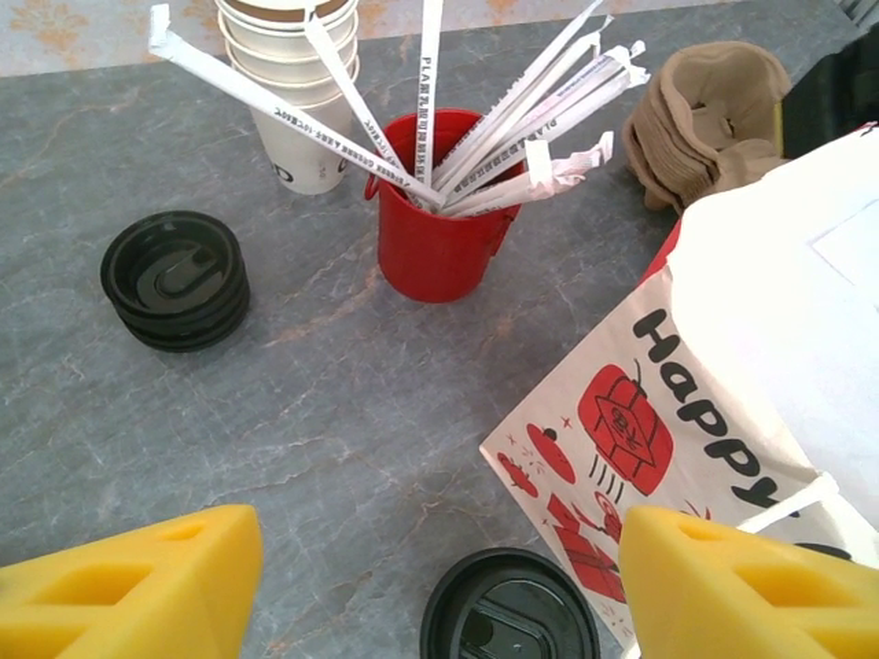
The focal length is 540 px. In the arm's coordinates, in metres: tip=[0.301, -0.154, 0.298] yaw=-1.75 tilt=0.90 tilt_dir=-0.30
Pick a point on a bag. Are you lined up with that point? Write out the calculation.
Bag: at (716, 345)
Where the gripper would land if it went straight down: (377, 570)
Gap right in the picture ~ 0.081 m
Gap up in the picture ~ 0.051 m
Picture right, in the arm's axes = (cos(yaw), sin(yaw)) = (cos(-1.75), sin(-1.75)) = (-0.178, -0.984)
Picture up, in the arm's axes = (-sin(yaw), cos(yaw)) = (0.984, -0.178)
Move = gap right * picture right + gap up * picture up = 0.081 * (-0.178, -0.984) + 0.051 * (0.984, -0.178) = (0.036, -0.089) m
Goal = tip + move = (0.301, -0.154) + (0.036, -0.089) = (0.337, -0.243) m
Distance to move = sqrt(0.036**2 + (-0.089)**2) = 0.096 m
Lined up (within 0.02 m)? 0.096 >= 0.02, so no
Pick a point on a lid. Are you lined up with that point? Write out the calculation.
Lid: at (510, 608)
Where the gripper would land if it went straight down: (377, 570)
Gap right in the picture ~ 0.060 m
Gap up in the picture ~ -0.019 m
Picture right, in the arm's axes = (cos(yaw), sin(yaw)) = (cos(-1.75), sin(-1.75)) = (-0.178, -0.984)
Picture up, in the arm's axes = (-sin(yaw), cos(yaw)) = (0.984, -0.178)
Move = gap right * picture right + gap up * picture up = 0.060 * (-0.178, -0.984) + (-0.019) * (0.984, -0.178) = (-0.029, -0.056) m
Goal = tip + move = (0.301, -0.154) + (-0.029, -0.056) = (0.272, -0.210) m
Distance to move = sqrt((-0.029)**2 + (-0.056)**2) = 0.063 m
Lined up (within 0.02 m)? 0.063 >= 0.02, so no
